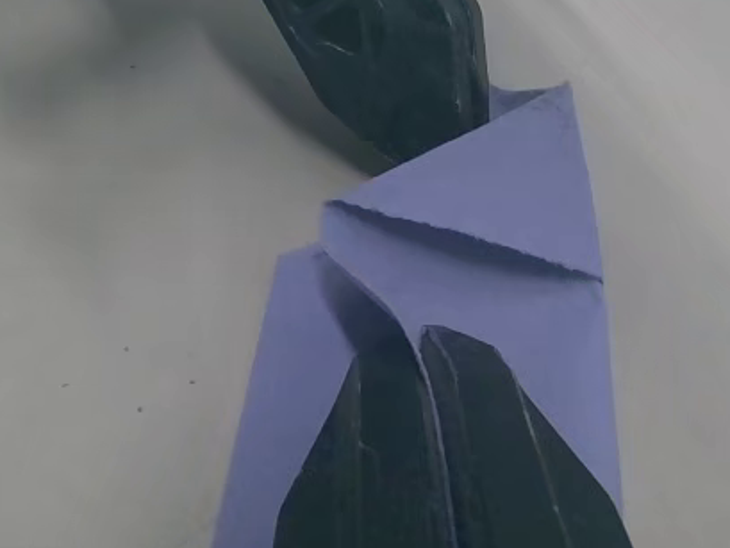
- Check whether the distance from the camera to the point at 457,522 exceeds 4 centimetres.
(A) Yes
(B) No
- (A)
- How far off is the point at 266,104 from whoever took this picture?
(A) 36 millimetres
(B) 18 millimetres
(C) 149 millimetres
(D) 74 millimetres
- (C)
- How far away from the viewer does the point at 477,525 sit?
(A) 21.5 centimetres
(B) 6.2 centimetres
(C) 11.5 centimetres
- (B)
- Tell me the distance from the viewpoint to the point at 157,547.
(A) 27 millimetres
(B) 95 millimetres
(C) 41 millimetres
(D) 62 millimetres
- (B)
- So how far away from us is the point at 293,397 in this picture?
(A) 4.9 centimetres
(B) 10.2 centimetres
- (B)
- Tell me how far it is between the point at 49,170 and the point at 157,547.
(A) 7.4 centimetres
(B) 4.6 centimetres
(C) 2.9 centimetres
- (A)
